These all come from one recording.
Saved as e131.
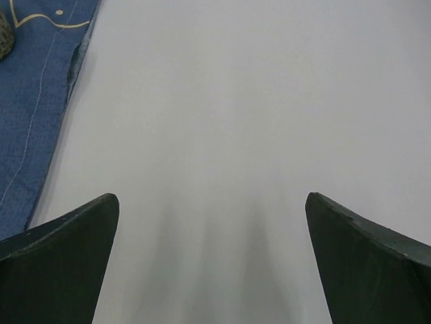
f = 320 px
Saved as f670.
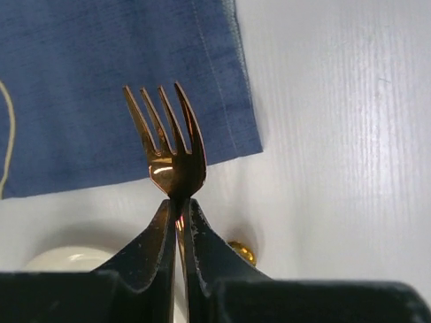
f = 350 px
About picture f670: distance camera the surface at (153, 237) approximately 0.099m
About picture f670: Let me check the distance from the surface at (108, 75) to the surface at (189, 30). approximately 0.079m
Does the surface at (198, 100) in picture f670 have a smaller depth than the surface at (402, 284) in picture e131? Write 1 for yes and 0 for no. 0
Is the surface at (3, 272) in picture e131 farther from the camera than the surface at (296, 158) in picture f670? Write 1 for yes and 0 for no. 0
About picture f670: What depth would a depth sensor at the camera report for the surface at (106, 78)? approximately 0.281m
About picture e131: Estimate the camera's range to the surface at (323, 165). approximately 0.242m
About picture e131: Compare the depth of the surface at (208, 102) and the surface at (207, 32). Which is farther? the surface at (207, 32)
